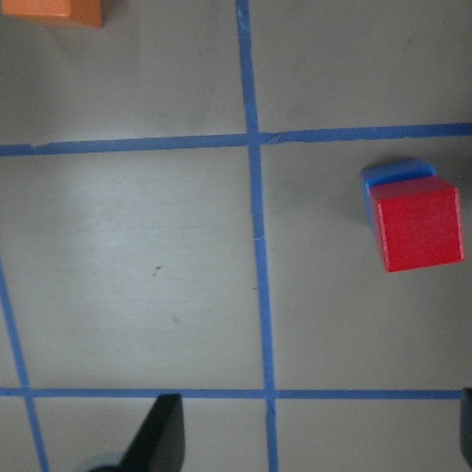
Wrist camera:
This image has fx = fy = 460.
Before grasping the red block @ <417, 210>, what lateral and vertical alignment move is needed? Round it. Write numbers in words.
=> Three inches to the right, two inches up
does the gripper need to shift left to line up with the blue block @ <408, 169>
=> No
How much up or down, in tool terms, separates the jaws' aim from the blue block @ <408, 169>? Round it. Write numbers in words.
=> Three inches up
Quick check: fingertips to the red block @ <417, 210>, along the approach axis, how far? Round it. Write numbers in words.
=> Five inches
how far forward must the claw go to be level with the blue block @ <408, 169>
Round it. Write numbers in words.
=> Seven inches
